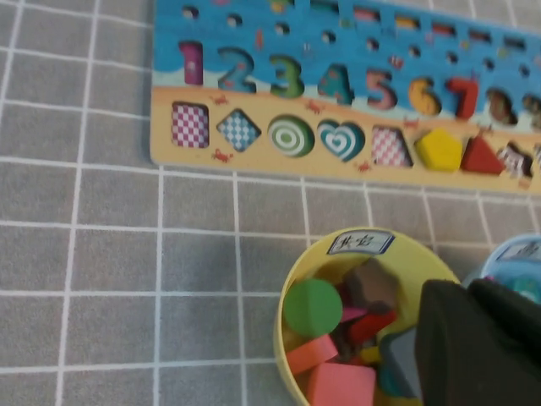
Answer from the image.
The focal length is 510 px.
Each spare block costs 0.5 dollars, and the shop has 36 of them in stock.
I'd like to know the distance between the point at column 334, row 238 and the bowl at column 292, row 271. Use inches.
1.4 inches
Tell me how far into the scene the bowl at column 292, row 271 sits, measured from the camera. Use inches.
10.4 inches
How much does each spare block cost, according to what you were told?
0.5 dollars
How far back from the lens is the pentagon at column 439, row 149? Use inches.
14.9 inches
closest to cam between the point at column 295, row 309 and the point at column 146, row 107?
the point at column 295, row 309
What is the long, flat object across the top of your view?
a number and shape puzzle board
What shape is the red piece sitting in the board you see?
The red piece is a triangle.
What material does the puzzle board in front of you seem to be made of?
wood
